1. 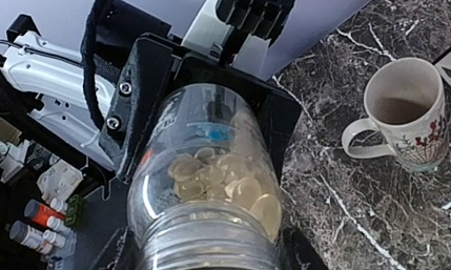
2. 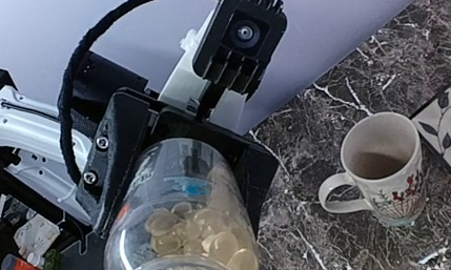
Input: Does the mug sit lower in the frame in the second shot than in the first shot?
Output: yes
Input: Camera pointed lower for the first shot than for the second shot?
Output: yes
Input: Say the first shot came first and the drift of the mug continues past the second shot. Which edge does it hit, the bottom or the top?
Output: the bottom
